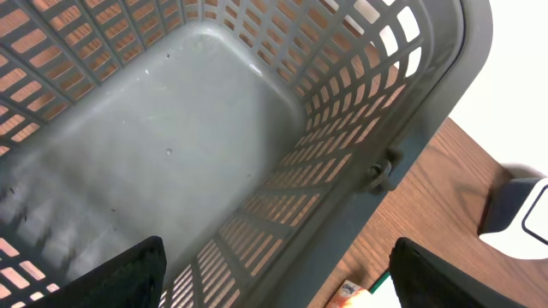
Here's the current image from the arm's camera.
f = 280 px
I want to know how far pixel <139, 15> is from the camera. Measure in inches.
About 12.5 inches.
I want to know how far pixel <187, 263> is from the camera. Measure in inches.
About 13.2 inches.
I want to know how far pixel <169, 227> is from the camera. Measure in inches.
About 13.5 inches.
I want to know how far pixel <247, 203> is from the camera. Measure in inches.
About 13.9 inches.
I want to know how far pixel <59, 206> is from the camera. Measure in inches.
About 12.3 inches.
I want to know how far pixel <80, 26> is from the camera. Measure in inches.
About 10.6 inches.
